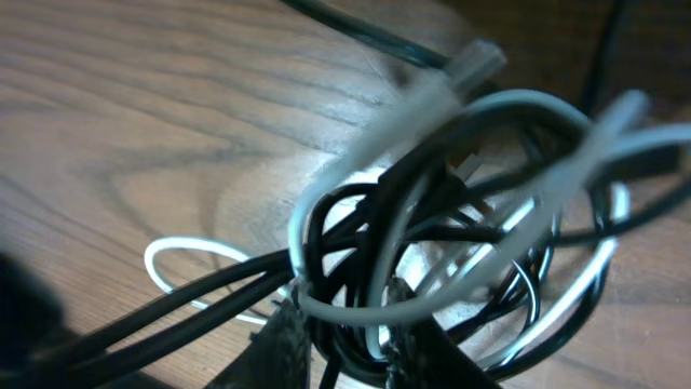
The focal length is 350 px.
What distance separates the surface at (682, 119) from the surface at (305, 151)? No need to be exact.
=> 0.11 metres
Is it the case that the surface at (561, 47) lies farther from the camera than the surface at (305, 151)? Return a boolean.
=> false
What's farther from the viewpoint: the surface at (642, 178) or the surface at (607, 329)?
=> the surface at (607, 329)
distance from camera to the surface at (682, 119)? No need to be exact.
=> 0.09 metres
Kindly provide the distance between the surface at (607, 329) and the surface at (561, 47). No need to be exact.
=> 0.09 metres
Looking at this photo, what's the depth of the surface at (206, 116)? No need to be exact.
=> 0.14 metres
Guess how far the surface at (406, 29) is from the lens. No need to be exact.
=> 0.10 metres
